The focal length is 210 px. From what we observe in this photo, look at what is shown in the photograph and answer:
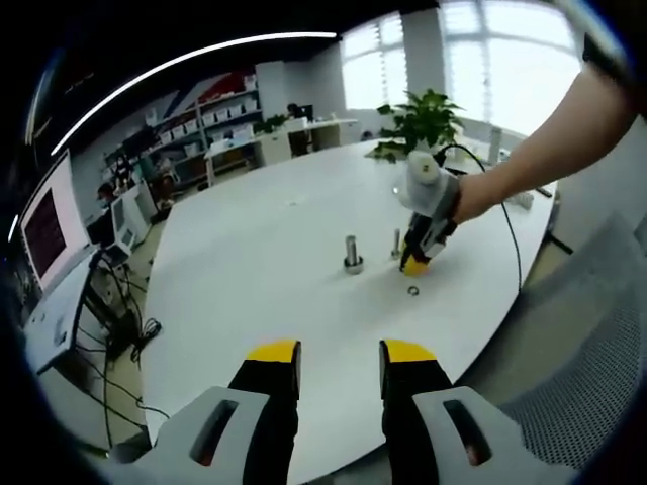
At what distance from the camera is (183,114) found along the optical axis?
3.39 meters

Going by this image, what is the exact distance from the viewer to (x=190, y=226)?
0.62m

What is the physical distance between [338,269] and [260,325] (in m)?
0.17

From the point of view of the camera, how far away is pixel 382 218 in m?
0.51

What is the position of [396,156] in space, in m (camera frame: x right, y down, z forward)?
(0.272, -0.409, 0.878)

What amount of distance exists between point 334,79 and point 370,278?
504.1 centimetres

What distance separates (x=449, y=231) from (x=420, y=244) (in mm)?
53

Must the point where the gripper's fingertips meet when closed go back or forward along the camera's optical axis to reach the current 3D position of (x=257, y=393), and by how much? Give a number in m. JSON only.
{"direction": "back", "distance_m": 0.067}

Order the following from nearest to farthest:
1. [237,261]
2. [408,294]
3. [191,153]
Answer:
[408,294]
[237,261]
[191,153]

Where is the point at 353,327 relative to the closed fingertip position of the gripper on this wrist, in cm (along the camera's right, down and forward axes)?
(2.7, 6.5, 16.6)

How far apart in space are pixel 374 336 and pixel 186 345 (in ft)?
1.02

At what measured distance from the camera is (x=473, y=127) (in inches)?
71.64

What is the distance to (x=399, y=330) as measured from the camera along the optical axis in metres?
0.28

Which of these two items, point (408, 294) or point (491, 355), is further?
point (408, 294)

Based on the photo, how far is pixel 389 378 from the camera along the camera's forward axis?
0.237ft

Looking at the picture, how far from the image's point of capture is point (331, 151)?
118.4 cm

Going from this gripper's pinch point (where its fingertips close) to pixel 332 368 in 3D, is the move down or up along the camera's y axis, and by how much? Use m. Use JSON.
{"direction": "down", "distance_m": 0.105}

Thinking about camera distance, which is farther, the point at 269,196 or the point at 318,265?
the point at 269,196

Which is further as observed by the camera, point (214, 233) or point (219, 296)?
point (214, 233)

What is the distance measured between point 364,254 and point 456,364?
26.4cm

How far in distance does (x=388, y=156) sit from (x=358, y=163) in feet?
0.47

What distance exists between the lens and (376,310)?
0.31m

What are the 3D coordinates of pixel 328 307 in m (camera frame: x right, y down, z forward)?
(-0.013, 0.094, 0.324)

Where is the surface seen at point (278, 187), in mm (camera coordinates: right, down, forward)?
(-219, -225, 768)

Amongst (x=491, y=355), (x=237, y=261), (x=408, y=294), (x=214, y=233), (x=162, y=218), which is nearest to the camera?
(x=491, y=355)

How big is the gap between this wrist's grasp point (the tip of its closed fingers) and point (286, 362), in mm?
47

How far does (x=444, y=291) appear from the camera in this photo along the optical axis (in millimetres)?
318
